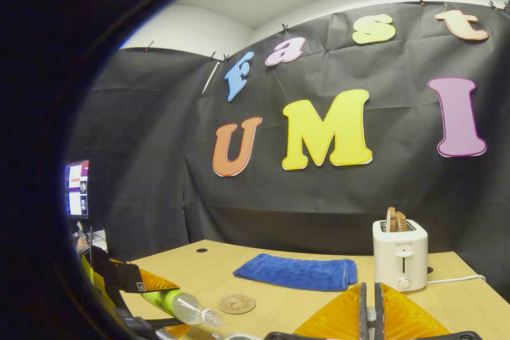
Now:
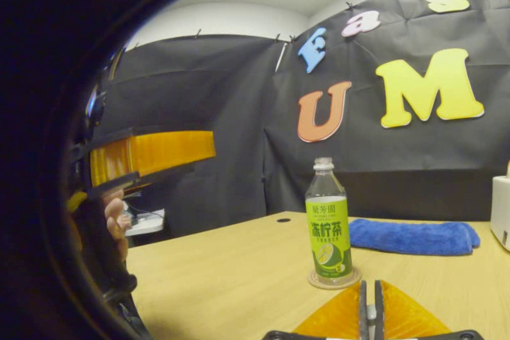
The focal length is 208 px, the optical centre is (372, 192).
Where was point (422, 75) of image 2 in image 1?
[322, 118]
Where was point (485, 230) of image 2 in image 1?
[367, 266]
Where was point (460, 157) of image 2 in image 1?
[346, 201]
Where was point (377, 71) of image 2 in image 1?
[284, 110]
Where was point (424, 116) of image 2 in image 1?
[318, 161]
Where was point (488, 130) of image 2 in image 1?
[375, 177]
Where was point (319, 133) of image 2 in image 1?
[230, 168]
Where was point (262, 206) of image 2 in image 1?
[184, 232]
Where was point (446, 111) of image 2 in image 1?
[338, 157]
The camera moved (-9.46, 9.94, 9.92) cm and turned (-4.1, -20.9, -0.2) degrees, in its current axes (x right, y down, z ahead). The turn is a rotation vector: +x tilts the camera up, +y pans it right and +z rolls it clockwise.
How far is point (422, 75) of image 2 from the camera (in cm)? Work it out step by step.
Match in image 1: (322, 118)
Lens distortion: too large to triangulate
Depth by eye ≈ 59.9 cm
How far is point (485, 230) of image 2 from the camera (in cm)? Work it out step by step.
Match in image 1: (367, 266)
Lens distortion: too large to triangulate
Depth by eye ≈ 49.6 cm
